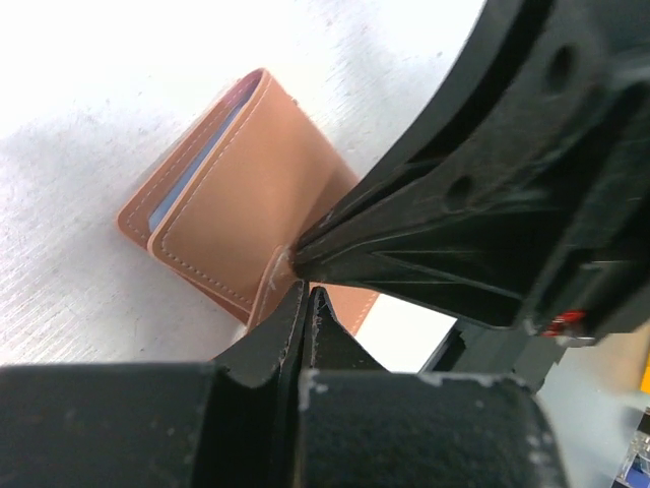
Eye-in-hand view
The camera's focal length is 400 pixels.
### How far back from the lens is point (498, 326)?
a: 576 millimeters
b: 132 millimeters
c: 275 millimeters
b

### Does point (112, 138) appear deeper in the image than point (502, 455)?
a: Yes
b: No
a

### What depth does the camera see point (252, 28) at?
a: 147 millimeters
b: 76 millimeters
a

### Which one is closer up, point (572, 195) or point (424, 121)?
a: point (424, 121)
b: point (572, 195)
b

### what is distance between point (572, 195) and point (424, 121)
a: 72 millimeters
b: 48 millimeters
b

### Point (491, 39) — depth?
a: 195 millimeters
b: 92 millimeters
b

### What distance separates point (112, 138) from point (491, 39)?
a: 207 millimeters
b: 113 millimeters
b

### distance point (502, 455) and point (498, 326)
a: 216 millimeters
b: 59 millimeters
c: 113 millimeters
c

